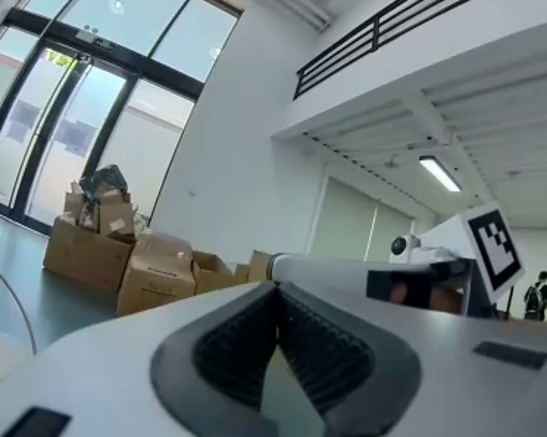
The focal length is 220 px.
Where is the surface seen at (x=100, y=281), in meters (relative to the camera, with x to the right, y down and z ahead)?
(-1.629, 0.669, 1.821)

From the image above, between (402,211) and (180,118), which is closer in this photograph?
(180,118)

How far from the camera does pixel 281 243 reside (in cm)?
336.2

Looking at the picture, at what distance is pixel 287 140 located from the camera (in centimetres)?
325.7

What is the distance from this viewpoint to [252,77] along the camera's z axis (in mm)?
2904

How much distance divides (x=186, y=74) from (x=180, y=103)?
47.1 centimetres

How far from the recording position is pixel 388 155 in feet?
10.31

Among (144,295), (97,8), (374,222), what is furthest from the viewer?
(374,222)

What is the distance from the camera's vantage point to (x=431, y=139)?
7.527 ft

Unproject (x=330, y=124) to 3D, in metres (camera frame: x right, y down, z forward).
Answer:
(0.792, -1.277, 2.812)

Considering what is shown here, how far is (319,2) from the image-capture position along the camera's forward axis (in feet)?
9.24

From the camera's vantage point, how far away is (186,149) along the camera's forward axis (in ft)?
8.65

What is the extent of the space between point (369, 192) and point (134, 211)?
3.95 meters

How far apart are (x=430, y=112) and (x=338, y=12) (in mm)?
2860

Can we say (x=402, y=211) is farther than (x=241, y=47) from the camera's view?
Yes

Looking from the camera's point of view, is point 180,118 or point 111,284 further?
point 180,118

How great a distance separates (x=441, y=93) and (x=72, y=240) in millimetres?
3669

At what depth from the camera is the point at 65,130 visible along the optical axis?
208.6cm

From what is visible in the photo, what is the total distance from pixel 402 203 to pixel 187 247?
455.1 cm

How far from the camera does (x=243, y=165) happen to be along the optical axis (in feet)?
9.79

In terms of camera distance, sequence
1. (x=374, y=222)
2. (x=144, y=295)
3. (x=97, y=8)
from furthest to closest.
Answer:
(x=374, y=222)
(x=97, y=8)
(x=144, y=295)

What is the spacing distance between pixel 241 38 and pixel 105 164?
2783mm

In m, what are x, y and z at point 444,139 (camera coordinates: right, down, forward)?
(1.849, -0.775, 1.933)
